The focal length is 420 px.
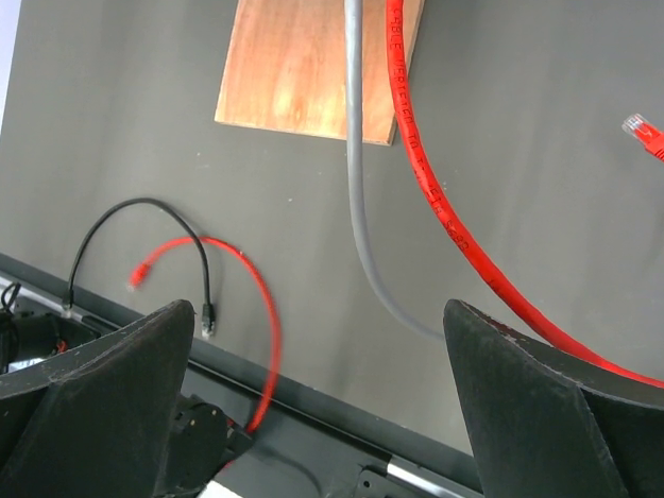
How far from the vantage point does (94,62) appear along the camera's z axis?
0.611 meters

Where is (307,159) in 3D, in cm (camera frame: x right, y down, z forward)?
(-2.7, -9.8, 46.0)

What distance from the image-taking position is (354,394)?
0.435m

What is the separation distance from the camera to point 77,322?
59.9 centimetres

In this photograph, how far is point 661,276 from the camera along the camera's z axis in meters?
0.331

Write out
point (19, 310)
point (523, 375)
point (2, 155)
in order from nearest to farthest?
1. point (523, 375)
2. point (19, 310)
3. point (2, 155)

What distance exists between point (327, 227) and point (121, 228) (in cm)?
31.8

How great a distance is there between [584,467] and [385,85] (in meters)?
0.401

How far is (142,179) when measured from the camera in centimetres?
56.3

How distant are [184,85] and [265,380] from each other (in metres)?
0.386

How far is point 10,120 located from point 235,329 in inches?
22.54

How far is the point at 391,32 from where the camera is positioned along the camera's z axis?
0.457 ft

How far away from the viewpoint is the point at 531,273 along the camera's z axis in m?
0.369

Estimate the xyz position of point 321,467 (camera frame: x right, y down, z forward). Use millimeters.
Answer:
(-11, 234, 441)

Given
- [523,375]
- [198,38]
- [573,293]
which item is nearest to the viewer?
[523,375]

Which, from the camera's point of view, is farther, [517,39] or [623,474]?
[517,39]

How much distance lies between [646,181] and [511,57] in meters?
0.156

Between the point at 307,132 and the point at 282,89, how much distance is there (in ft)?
0.199

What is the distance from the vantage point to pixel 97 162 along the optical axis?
0.603 metres

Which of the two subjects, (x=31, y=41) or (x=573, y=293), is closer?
(x=573, y=293)

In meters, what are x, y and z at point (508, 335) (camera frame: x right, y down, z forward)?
(0.046, 0.022, 0.107)

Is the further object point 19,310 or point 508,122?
point 19,310

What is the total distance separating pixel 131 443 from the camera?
9.9 centimetres
